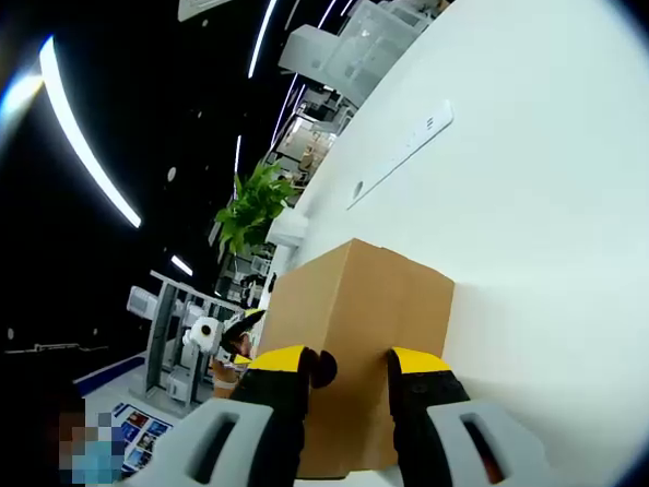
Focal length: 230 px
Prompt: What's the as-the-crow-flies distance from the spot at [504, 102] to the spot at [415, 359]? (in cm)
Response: about 27.1 cm

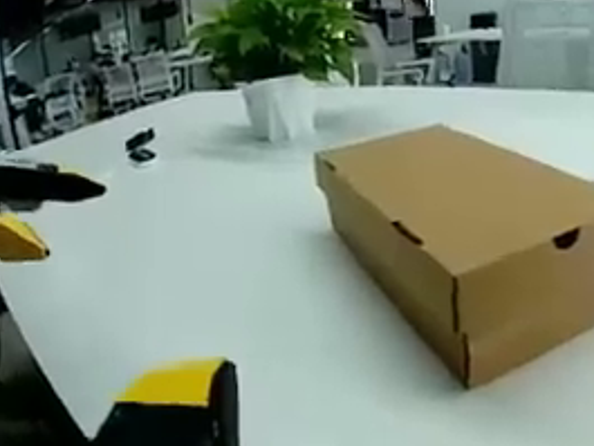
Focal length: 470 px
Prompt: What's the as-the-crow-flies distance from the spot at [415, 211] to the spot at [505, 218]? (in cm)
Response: about 6.6 cm

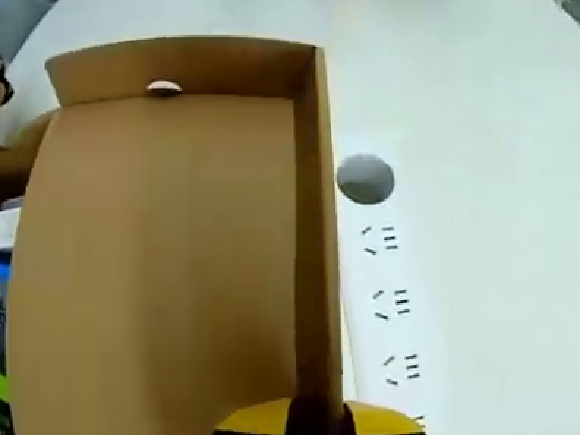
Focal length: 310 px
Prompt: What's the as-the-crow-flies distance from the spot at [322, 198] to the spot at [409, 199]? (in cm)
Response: about 11.4 cm

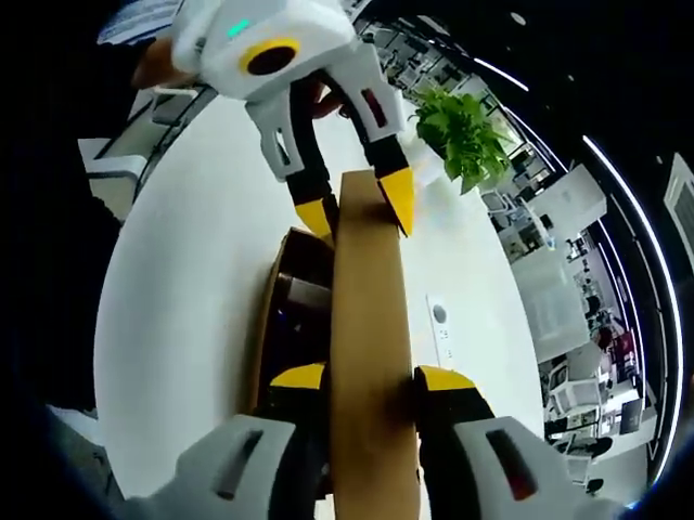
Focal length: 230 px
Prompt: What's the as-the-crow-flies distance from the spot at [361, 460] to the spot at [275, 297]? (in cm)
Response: about 20.2 cm

